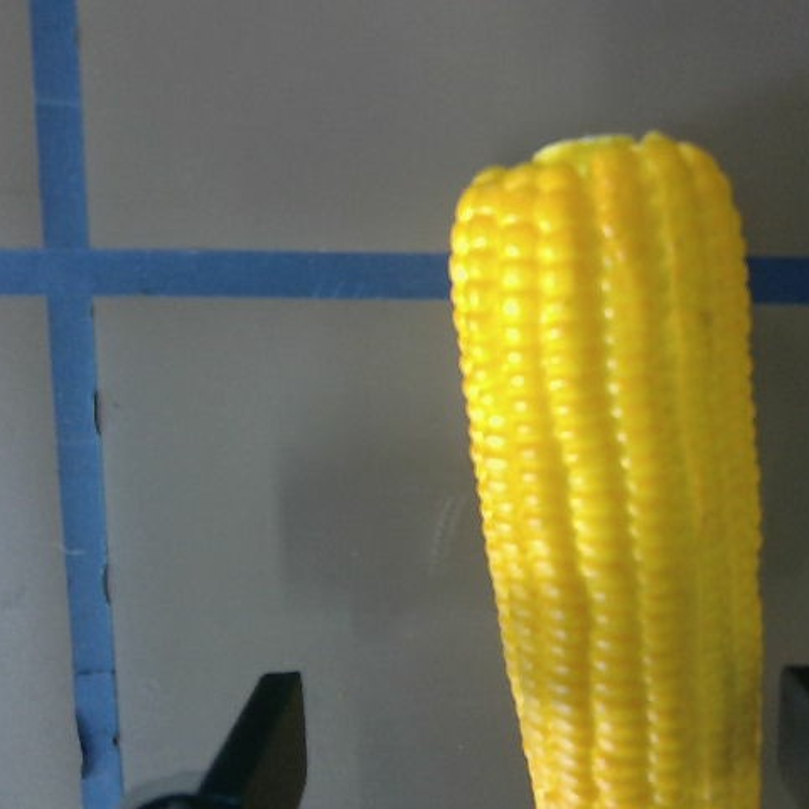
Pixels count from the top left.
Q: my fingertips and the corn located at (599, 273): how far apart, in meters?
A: 0.088
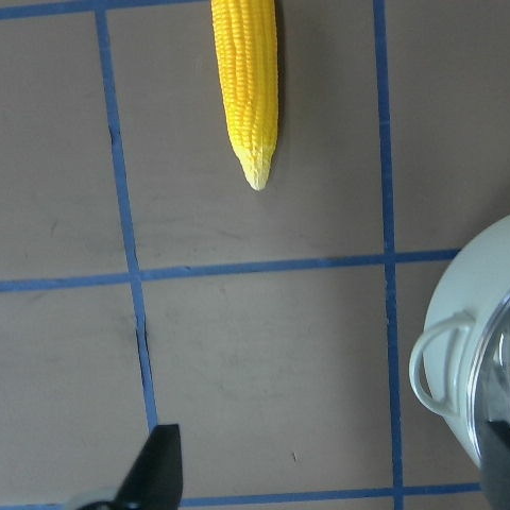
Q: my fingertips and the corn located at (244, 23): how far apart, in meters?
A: 0.331
